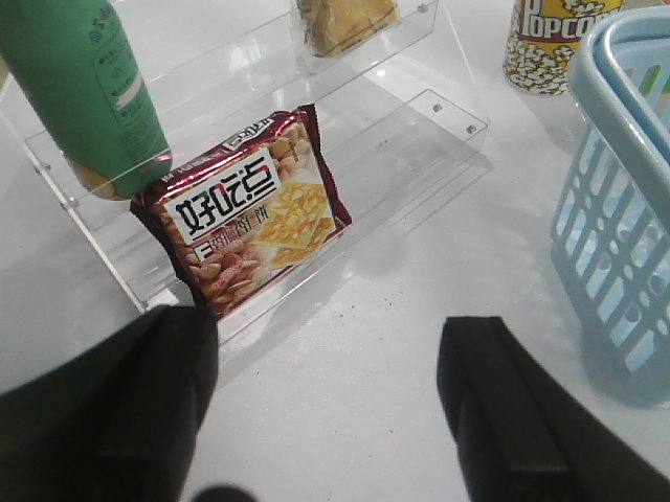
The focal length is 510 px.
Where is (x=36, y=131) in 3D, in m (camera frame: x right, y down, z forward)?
(-0.320, -0.103, 0.552)

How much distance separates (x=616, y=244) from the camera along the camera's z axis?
33.4 cm

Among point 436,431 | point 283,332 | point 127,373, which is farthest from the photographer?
point 283,332

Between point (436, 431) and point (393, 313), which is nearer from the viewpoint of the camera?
point (436, 431)

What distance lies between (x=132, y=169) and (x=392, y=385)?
0.23 m

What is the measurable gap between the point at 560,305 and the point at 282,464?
0.800 ft

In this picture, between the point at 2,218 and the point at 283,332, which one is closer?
the point at 283,332

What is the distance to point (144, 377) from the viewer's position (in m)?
0.09

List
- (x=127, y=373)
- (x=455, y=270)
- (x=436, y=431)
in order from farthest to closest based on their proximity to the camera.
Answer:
(x=455, y=270) → (x=436, y=431) → (x=127, y=373)

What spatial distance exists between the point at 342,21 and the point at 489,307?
0.26m

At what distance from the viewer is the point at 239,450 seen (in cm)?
35.2

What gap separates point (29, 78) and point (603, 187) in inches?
13.56

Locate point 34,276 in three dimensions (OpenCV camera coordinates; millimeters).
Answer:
(-259, 42, 445)

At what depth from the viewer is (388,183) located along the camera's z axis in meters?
0.49

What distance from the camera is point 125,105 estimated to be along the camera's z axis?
30.9 centimetres

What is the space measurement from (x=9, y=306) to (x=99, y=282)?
0.07 metres

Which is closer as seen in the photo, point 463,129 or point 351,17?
point 351,17

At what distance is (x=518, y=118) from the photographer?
541 millimetres

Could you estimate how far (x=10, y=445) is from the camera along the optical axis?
66 millimetres

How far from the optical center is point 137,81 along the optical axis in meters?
0.32

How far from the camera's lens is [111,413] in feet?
0.26

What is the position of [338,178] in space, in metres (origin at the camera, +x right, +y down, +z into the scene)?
(0.003, -0.048, 0.500)

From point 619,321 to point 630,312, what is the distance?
0.02 m
